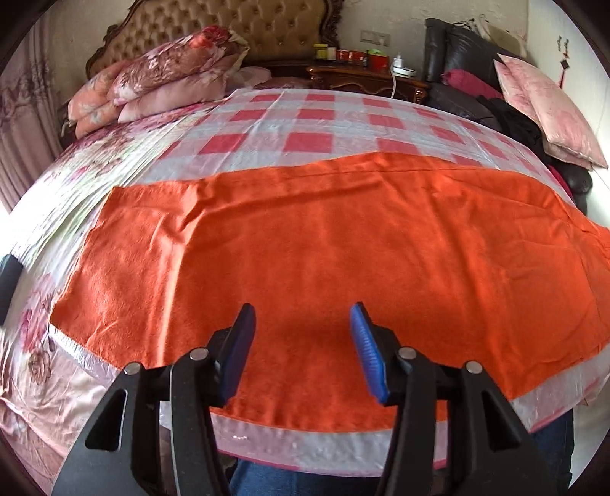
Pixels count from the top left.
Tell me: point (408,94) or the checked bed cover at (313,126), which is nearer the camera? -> The checked bed cover at (313,126), I think.
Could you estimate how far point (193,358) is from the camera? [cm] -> 6.9 cm or so.
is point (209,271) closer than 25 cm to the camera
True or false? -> True.
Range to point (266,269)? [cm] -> Its depth is about 14.6 cm.
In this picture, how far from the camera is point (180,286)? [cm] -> Estimated at 13.3 cm.
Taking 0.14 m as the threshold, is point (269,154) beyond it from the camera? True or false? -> True.
